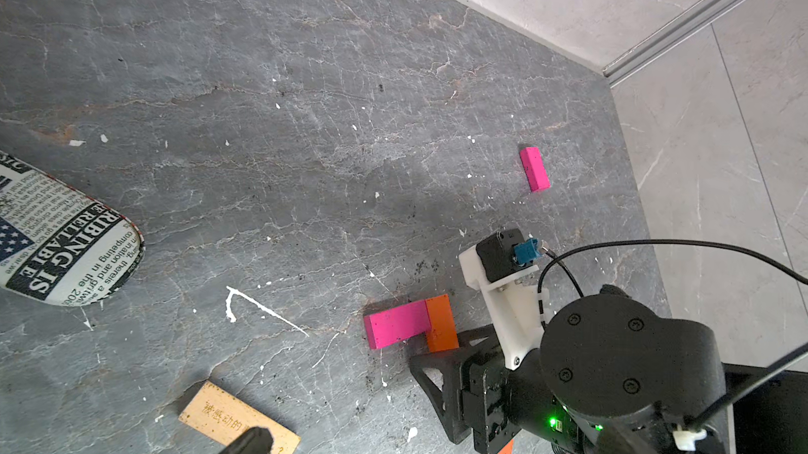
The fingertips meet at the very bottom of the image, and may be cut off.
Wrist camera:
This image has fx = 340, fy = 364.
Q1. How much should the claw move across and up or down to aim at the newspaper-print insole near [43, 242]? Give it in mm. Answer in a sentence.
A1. Translate 209 millimetres left and 13 millimetres up.

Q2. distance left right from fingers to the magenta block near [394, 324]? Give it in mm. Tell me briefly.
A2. Maybe 37 millimetres left.

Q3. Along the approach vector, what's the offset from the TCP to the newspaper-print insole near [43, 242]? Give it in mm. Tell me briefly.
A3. 103 millimetres forward.

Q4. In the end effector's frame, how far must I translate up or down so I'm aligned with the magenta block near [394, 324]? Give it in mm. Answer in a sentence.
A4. Go 102 millimetres down.

